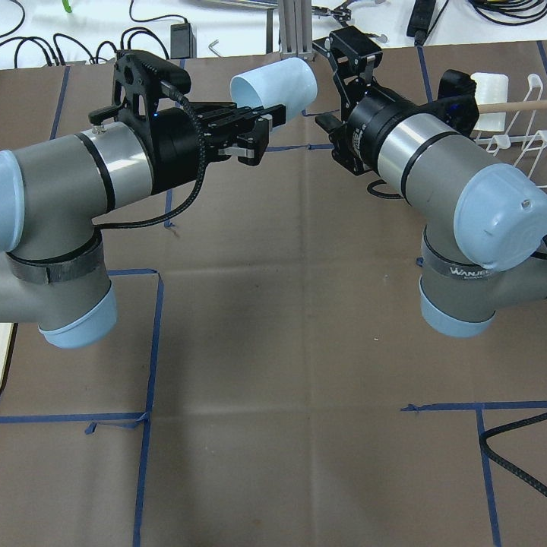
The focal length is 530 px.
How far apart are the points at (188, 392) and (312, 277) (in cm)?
26.7
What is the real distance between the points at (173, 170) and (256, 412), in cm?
42.3
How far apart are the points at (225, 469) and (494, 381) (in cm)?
41.6
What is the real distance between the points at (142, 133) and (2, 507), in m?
0.601
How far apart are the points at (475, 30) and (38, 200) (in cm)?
108.3
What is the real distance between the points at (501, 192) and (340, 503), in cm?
50.7
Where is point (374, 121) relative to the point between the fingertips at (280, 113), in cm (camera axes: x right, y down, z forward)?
9.2, 3.9, -10.5
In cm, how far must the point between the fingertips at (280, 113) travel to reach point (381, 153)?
16.6
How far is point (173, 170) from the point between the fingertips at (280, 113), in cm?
16.7
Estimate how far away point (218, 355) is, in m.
0.830
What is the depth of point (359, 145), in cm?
52.2
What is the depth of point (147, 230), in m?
0.930
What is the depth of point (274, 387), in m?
0.801
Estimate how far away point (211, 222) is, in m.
0.932
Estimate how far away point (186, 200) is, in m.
0.948
